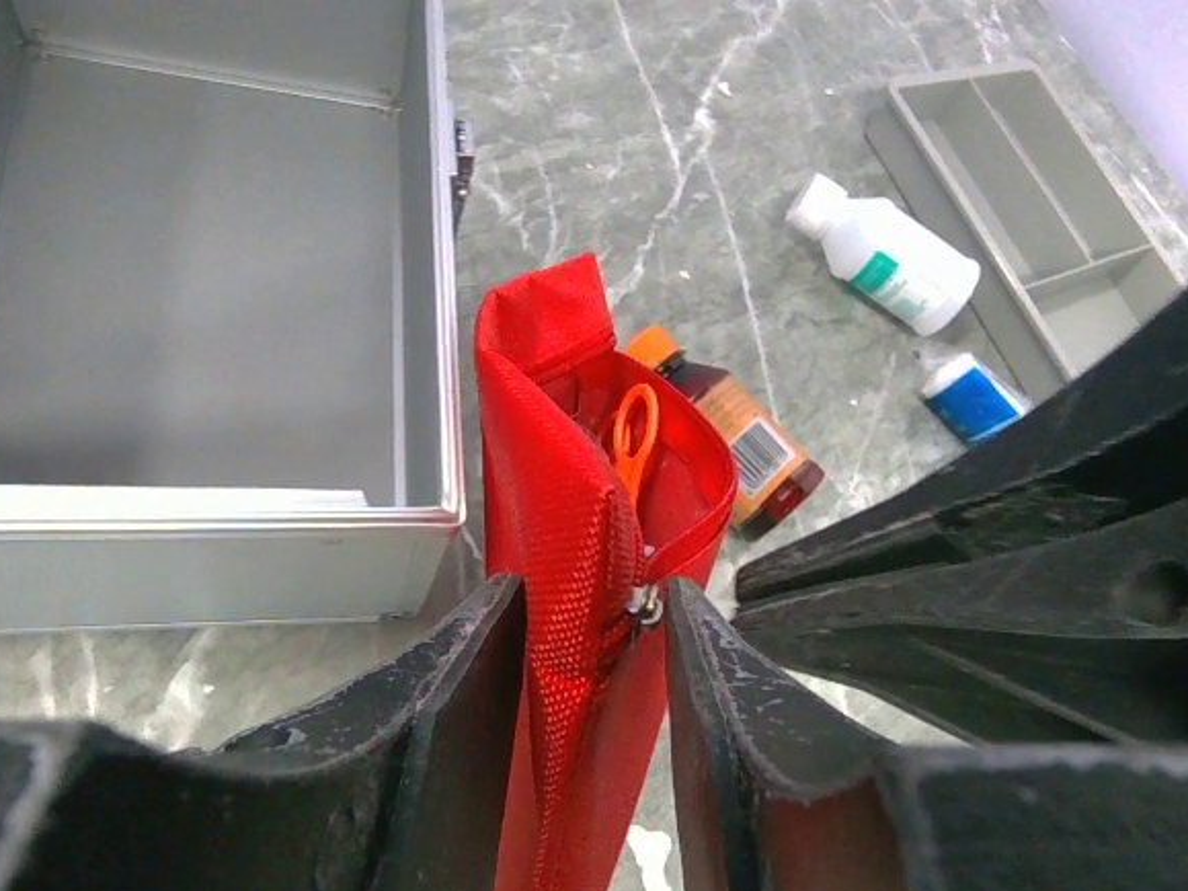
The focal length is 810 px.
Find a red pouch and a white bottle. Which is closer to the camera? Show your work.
Red pouch: pixel (563, 528), depth ≈ 14.4 cm
White bottle: pixel (883, 251), depth ≈ 40.7 cm
Depths: 14.4 < 40.7
Closer: red pouch
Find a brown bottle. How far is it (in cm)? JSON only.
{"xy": [778, 473], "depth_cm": 33.0}
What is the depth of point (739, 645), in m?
0.107
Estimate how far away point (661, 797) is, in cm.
31.2
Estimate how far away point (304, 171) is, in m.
0.352
